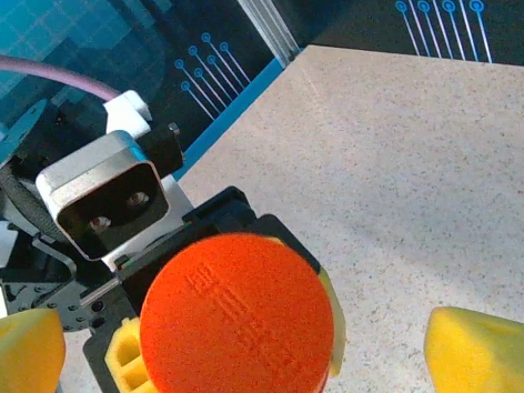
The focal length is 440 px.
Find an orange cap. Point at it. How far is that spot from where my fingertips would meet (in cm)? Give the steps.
Where the fingertips would meet: at (243, 330), depth ≈ 9.3 cm
Orange cap: at (237, 331), depth ≈ 10.4 cm
Ahead = object depth − fingertip depth = 10.4 − 9.3 = 1.1 cm
Right of the fingertips ≈ -0.1 cm
Down from the fingertips ≈ 0.4 cm
Total distance = √(ahead² + right² + down²) = √(1.1² + (-0.1)² + 0.4²) = 1.2 cm
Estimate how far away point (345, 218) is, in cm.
52.4
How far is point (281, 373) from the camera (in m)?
0.10
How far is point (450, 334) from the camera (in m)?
0.08
